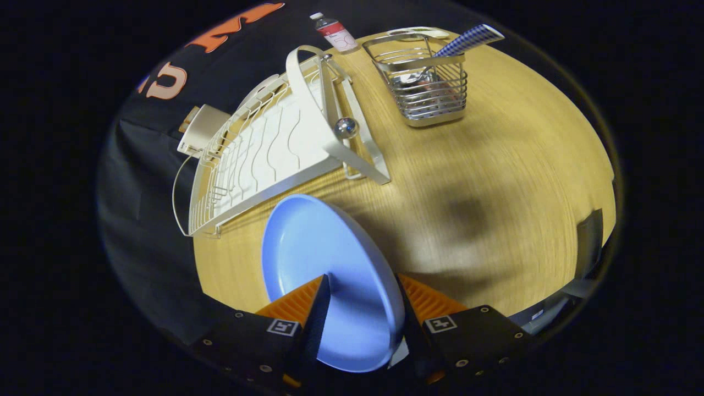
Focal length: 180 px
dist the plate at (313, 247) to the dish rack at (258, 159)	22.4 centimeters.
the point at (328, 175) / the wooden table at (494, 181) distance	17.1 centimeters.
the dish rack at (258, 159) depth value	27.8 centimeters.
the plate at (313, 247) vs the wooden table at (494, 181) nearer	The wooden table.
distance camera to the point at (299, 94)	9.0 centimeters.
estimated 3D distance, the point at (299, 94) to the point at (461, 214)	15.9 centimeters.
